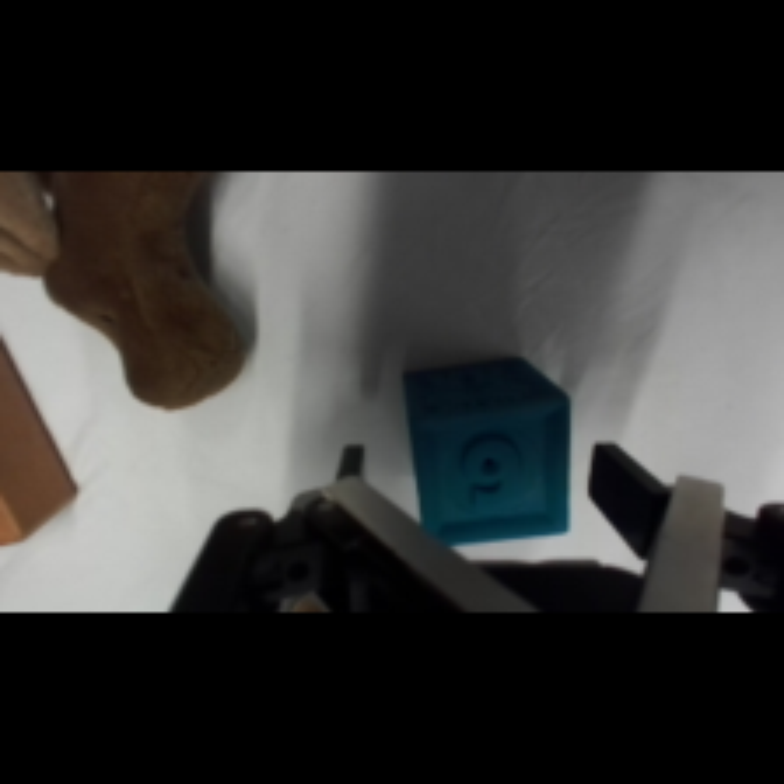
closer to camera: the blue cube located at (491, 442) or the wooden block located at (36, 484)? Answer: The blue cube
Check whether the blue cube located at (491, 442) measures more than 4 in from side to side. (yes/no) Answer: No
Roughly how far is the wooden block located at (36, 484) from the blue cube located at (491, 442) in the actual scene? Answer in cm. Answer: 20.1 cm
